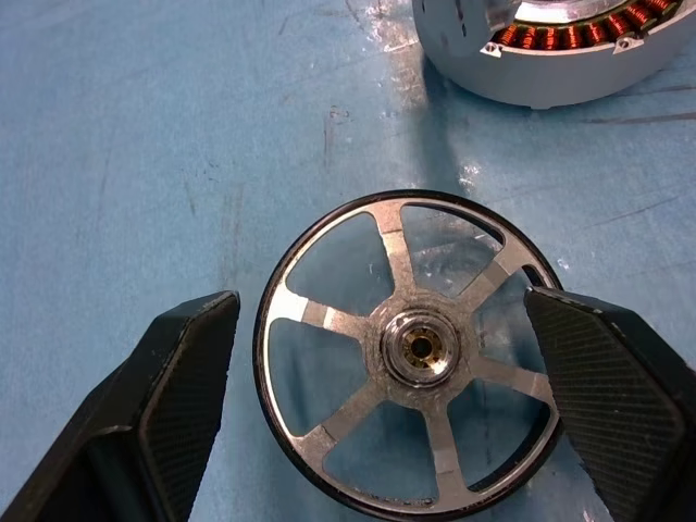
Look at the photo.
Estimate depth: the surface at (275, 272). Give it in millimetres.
Roughly 134 mm
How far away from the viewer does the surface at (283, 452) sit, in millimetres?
Roughly 132 mm
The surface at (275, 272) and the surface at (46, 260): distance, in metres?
Roughly 0.122 m
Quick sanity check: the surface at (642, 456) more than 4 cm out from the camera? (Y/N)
Y
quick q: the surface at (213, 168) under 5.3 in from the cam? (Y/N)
N
